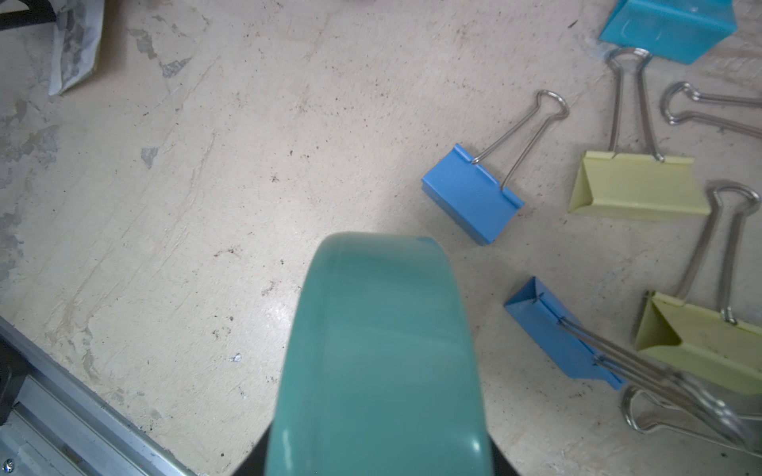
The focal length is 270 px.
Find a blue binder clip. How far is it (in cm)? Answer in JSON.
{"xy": [469, 194], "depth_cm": 15.3}
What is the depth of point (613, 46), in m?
0.165
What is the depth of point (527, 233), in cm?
16.5
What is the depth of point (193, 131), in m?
0.214
